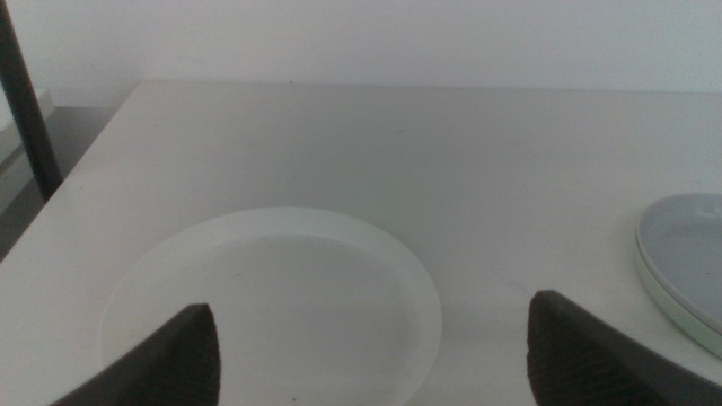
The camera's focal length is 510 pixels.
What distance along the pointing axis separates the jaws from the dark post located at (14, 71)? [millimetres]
roughly 278 millimetres
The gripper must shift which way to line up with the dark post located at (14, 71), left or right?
left
